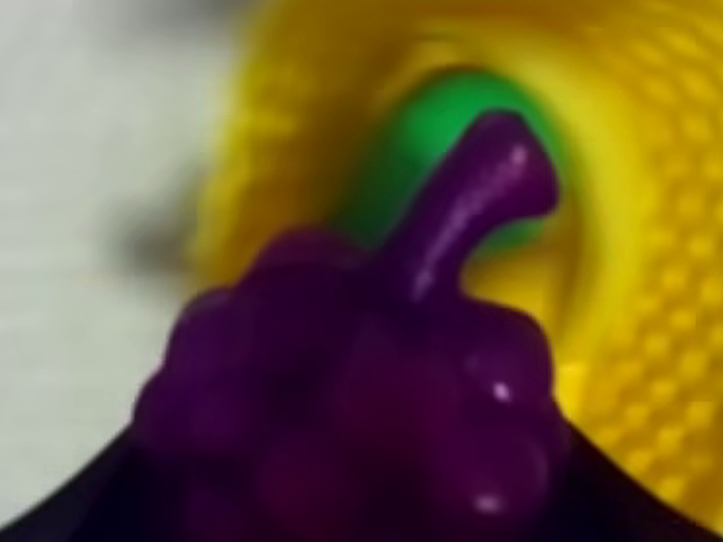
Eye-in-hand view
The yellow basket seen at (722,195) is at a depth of 25cm.
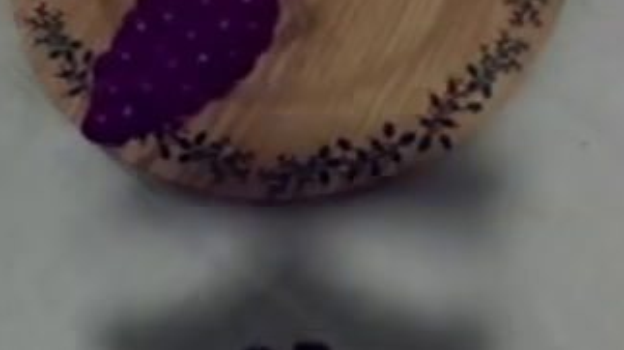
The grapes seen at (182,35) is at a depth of 34cm.
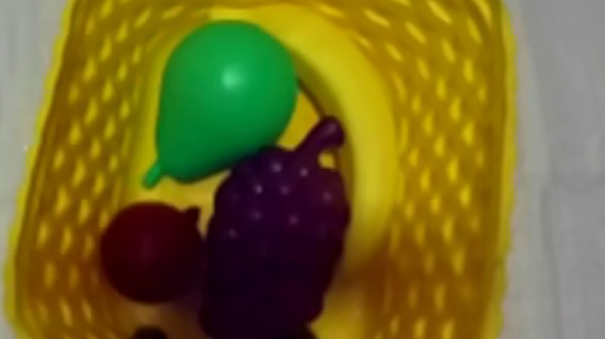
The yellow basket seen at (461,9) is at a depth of 29cm.
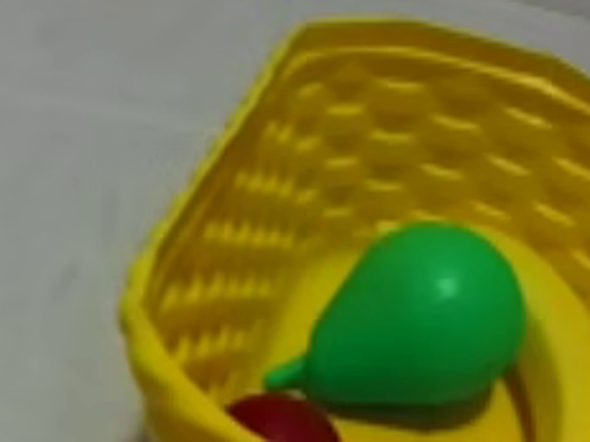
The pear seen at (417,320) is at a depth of 32cm.
